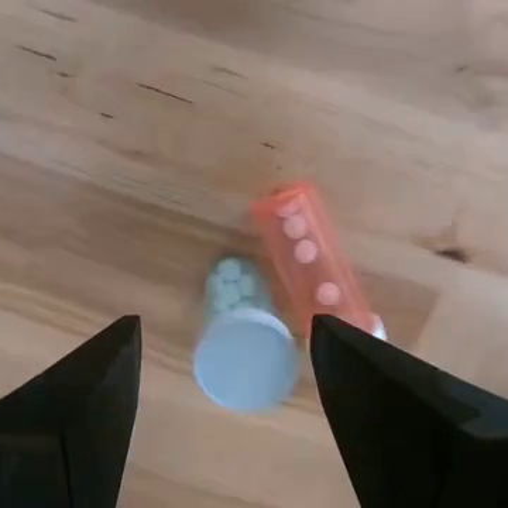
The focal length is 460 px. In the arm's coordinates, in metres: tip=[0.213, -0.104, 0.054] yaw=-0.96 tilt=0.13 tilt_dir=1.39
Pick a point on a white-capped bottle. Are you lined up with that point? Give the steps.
White-capped bottle: pixel (243, 346)
Going straight down, the gripper lands at: (234, 330)
Offset right in the image: about 0.002 m
Offset up in the image: about -0.003 m
Image right, in the arm's axes = (cos(yaw), sin(yaw)) = (cos(-0.96), sin(-0.96)) = (0.574, -0.819)
Image up, in the arm's axes = (-sin(yaw), cos(yaw)) = (0.819, 0.574)
Move = offset right * image right + offset up * image up = 0.002 * (0.574, -0.819) + (-0.003) * (0.819, 0.574) = (-0.001, -0.003) m
New position = tip + move = (0.213, -0.104) + (-0.001, -0.003) = (0.212, -0.107) m
Length of the move = sqrt((-0.001)^2 + (-0.003)^2) = 0.003 m
Lined up (within 0.02 m)? 0.003 < 0.02, so yes
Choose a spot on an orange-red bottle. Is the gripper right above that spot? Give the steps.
Orange-red bottle: pixel (311, 256)
Going straight down, the gripper lands at: (234, 330)
Offset right in the image: about 0.028 m
Offset up in the image: about 0.001 m
Image right, in the arm's axes = (cos(yaw), sin(yaw)) = (cos(-0.96), sin(-0.96)) = (0.574, -0.819)
Image up, in the arm's axes = (-sin(yaw), cos(yaw)) = (0.819, 0.574)
Move = offset right * image right + offset up * image up = 0.028 * (0.574, -0.819) + 0.001 * (0.819, 0.574) = (0.017, -0.022) m
New position = tip + move = (0.213, -0.104) + (0.017, -0.022) = (0.230, -0.126) m
Length of the move = sqrt(0.017^2 + (-0.022)^2) = 0.028 m
Lined up (within 0.02 m)? 0.028 >= 0.02, so no
